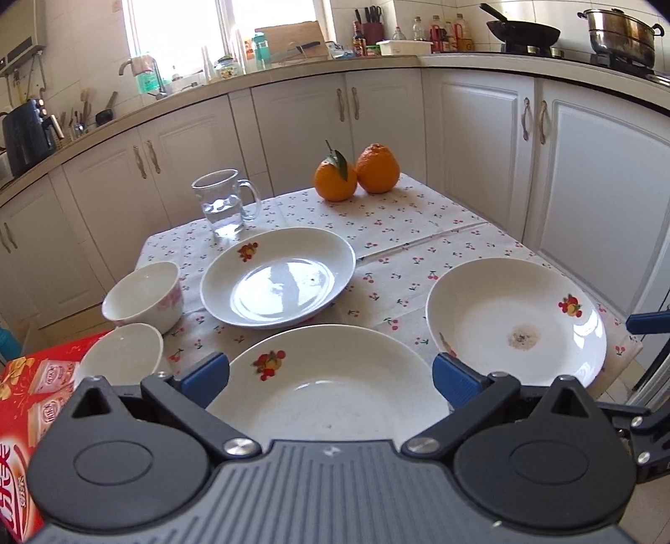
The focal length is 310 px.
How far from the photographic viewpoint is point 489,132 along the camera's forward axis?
0.94 metres

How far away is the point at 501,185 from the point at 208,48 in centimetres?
150.4

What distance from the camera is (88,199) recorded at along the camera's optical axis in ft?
3.14

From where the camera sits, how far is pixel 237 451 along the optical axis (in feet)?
0.20

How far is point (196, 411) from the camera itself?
73mm

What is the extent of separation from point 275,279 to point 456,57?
108.0 cm

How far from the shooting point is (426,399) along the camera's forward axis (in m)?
0.20

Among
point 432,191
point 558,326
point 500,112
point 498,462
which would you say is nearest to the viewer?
point 498,462

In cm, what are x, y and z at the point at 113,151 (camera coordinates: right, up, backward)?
(-84.0, 50.0, -90.7)

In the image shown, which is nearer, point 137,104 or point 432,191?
point 432,191

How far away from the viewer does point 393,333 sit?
29.1 centimetres

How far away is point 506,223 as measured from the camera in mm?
1045

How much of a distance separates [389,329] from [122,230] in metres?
1.26

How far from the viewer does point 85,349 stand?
35.5 centimetres

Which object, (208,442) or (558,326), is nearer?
(208,442)

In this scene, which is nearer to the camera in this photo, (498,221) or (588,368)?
(588,368)

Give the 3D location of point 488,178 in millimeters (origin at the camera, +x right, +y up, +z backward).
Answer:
(603, 395, -1048)

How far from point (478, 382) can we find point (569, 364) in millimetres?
206

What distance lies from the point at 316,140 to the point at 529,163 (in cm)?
82.4

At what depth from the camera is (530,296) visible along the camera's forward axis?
0.932 ft

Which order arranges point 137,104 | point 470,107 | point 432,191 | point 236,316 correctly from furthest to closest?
point 137,104
point 470,107
point 432,191
point 236,316

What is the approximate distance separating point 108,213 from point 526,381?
1404mm

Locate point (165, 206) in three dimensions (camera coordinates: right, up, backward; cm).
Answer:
(-67.6, 30.4, -111.9)
